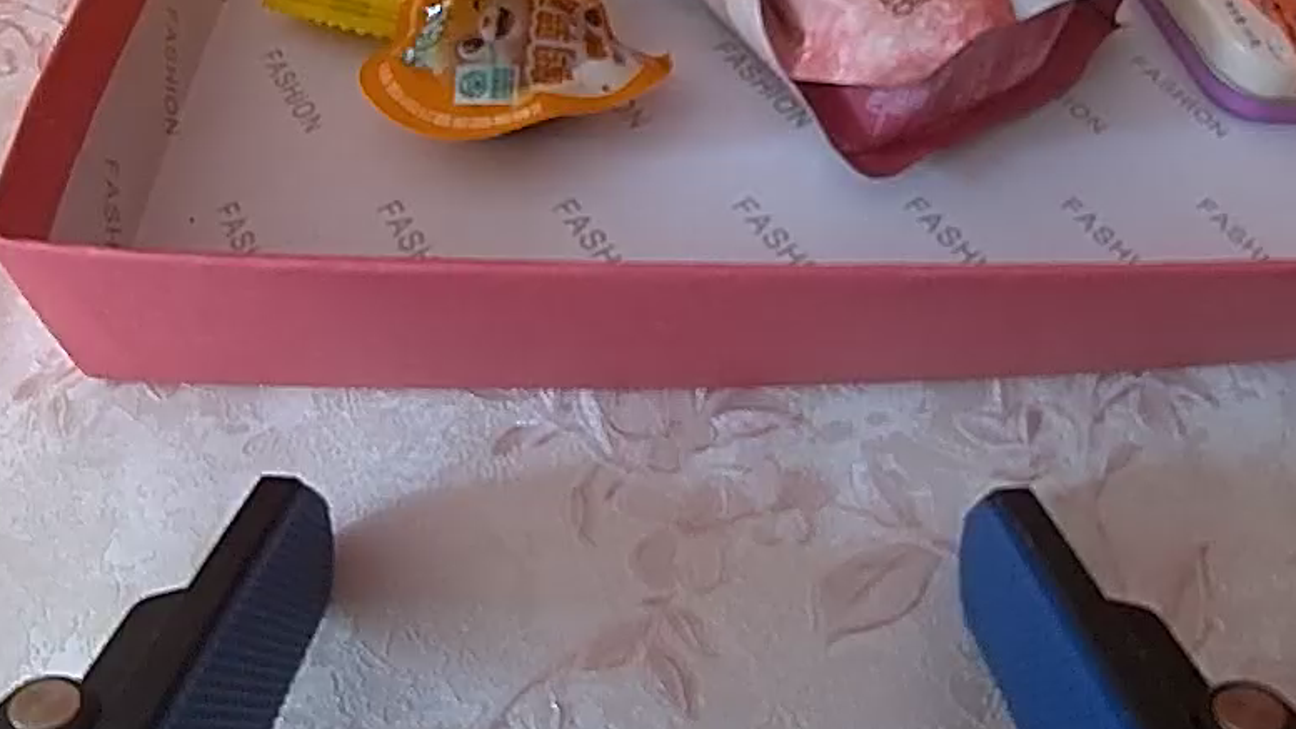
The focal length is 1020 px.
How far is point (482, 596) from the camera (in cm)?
11.6
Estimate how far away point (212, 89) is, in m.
0.167
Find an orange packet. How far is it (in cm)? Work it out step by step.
Pixel: (492, 52)
Opposite edges: (360, 71), (613, 35)
Size in pixels = sqrt((613 - 360)^2 + (71 - 35)^2) = 256 px
True size: about 3.9 cm
Distance from the camera = focal length * true size / size in pixels = 1020 * 3.9 / 256 = 15.5 cm
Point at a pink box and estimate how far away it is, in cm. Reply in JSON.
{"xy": [204, 202], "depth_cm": 15.2}
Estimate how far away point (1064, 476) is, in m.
0.125
